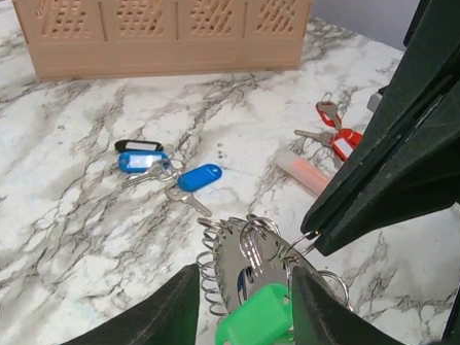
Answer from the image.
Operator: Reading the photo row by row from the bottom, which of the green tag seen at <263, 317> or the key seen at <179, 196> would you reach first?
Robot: The green tag
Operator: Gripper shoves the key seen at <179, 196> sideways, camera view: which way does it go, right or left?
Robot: Left
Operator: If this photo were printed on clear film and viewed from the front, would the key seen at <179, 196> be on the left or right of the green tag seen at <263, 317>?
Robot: Left
